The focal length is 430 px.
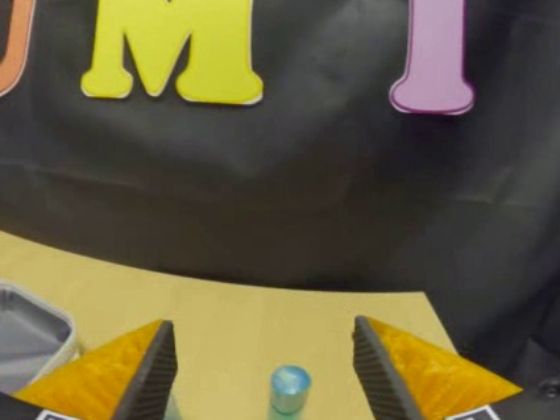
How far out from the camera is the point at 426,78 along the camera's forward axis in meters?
0.675

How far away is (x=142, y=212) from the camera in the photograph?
0.818 m

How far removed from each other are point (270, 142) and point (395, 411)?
2.159ft

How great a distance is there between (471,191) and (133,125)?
2.100 ft

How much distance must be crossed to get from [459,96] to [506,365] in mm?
736

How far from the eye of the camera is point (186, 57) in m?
0.712

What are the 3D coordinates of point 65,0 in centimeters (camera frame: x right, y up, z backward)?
(-43.9, 48.1, -70.9)

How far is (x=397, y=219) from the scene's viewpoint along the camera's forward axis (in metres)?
0.774

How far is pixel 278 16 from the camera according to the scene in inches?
26.21

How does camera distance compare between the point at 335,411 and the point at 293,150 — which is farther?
the point at 293,150

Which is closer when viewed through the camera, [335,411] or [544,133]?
[335,411]

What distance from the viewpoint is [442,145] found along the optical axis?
0.724 metres

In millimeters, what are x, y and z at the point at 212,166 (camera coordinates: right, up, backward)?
(-118, 88, -756)

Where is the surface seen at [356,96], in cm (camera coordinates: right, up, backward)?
(13.0, 21.3, -69.1)

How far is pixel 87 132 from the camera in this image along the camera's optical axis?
0.773 m

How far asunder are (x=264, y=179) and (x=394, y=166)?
9.13 inches

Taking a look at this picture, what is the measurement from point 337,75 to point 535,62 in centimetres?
38.9

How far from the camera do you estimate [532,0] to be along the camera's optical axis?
0.627m

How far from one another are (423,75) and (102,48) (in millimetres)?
595

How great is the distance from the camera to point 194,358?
60.1 centimetres
